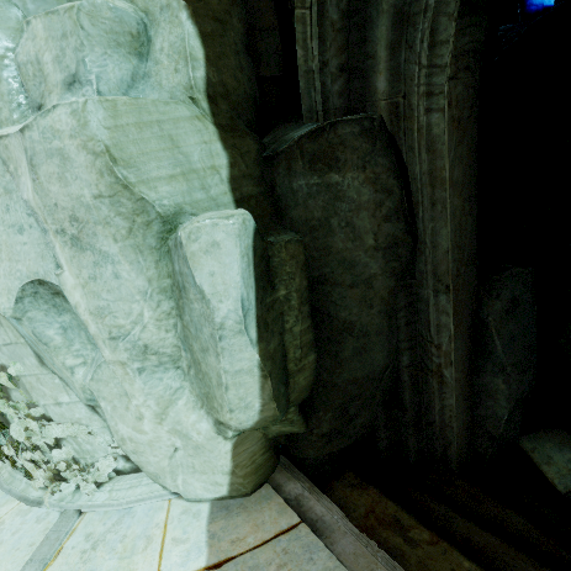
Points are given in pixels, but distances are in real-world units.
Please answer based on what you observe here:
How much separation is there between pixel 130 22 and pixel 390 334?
10.8 ft

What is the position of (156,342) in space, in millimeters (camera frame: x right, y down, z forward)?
(-1060, 483, 3247)

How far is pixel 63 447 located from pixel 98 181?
326 cm

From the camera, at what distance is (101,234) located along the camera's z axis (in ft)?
9.40

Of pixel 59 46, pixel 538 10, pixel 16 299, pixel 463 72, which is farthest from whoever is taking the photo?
pixel 538 10

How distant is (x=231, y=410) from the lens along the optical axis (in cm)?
312

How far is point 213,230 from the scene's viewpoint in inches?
106

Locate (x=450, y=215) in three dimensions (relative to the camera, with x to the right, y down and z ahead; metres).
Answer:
(1.40, -0.57, 3.37)

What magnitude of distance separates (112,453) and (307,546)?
2414 millimetres

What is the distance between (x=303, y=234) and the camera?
348cm

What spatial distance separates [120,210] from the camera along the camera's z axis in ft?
9.12

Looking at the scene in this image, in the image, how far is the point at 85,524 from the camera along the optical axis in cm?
412

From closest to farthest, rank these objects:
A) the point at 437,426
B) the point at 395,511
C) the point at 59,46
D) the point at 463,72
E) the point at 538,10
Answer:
the point at 59,46
the point at 463,72
the point at 395,511
the point at 437,426
the point at 538,10

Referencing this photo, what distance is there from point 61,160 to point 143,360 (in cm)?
159

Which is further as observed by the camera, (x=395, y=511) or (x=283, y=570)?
(x=395, y=511)

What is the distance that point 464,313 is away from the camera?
3.69m

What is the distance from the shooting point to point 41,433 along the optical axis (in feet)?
13.9

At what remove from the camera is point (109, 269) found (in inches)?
116

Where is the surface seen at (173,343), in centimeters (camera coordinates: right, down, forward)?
(-94, 50, 331)

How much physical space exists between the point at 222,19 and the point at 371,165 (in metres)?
1.56

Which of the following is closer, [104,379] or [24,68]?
[24,68]

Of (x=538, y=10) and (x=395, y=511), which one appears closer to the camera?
(x=395, y=511)

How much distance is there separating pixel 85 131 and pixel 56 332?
190 cm
